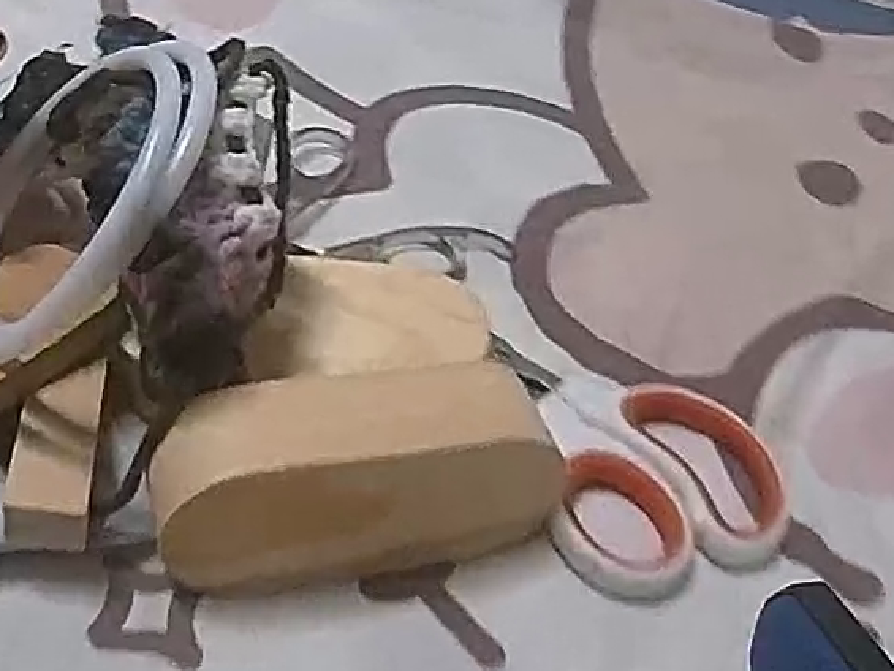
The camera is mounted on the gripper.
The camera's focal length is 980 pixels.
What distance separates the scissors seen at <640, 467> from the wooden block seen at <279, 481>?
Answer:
The scissors seen at <640, 467> and the wooden block seen at <279, 481> are 3.4 inches apart.
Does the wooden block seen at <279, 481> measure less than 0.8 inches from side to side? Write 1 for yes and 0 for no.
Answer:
0
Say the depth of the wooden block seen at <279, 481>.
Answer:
The wooden block seen at <279, 481> lies at roughly 7.1 inches from the camera.
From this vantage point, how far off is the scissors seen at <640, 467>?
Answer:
The z-distance from the camera to the scissors seen at <640, 467> is 8.5 inches.
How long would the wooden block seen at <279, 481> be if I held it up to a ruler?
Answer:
The longest visible dimension of the wooden block seen at <279, 481> is 3.1 inches.
